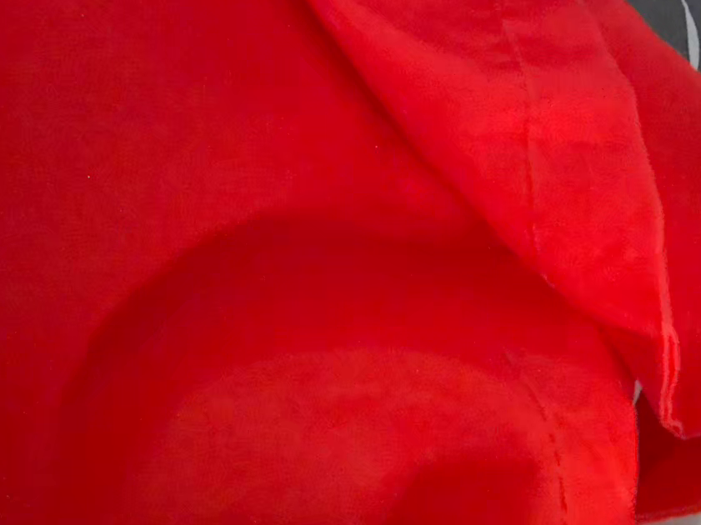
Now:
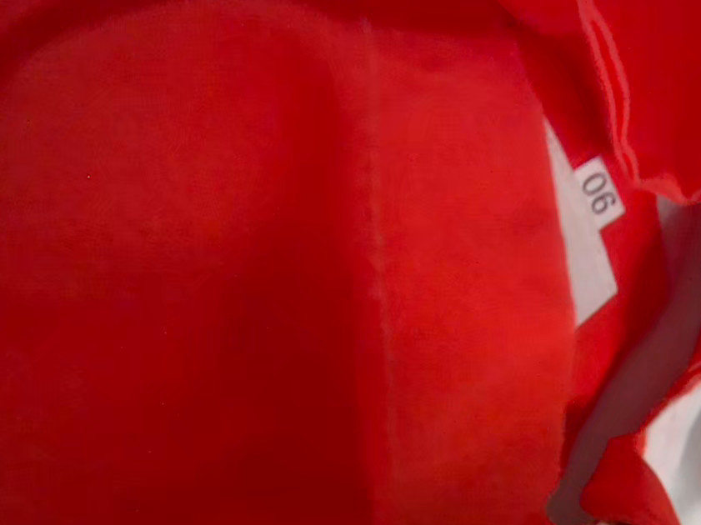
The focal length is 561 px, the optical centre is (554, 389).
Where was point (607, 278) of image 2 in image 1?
moved
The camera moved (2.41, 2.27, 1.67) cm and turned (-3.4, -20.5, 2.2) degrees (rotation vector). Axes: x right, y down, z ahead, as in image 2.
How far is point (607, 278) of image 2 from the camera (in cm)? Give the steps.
In image 1: it moved, so can't triangulate
Estimated depth ~ 10.2 cm
